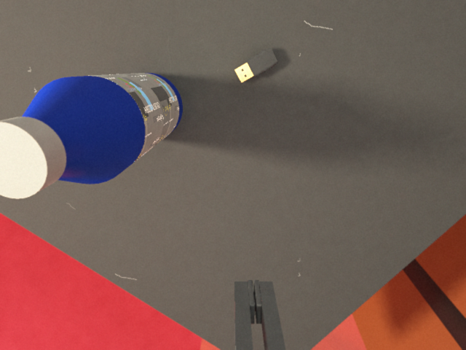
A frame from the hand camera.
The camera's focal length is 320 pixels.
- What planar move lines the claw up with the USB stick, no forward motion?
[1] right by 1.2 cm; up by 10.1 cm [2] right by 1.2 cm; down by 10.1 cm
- [1]
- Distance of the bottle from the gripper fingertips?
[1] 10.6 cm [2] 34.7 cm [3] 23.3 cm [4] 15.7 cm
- [1]
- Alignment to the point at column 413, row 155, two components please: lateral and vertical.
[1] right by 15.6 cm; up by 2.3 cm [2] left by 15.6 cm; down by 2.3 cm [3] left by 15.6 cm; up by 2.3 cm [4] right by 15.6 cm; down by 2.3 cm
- [1]
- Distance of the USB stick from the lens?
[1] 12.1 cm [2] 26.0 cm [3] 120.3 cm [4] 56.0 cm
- [2]
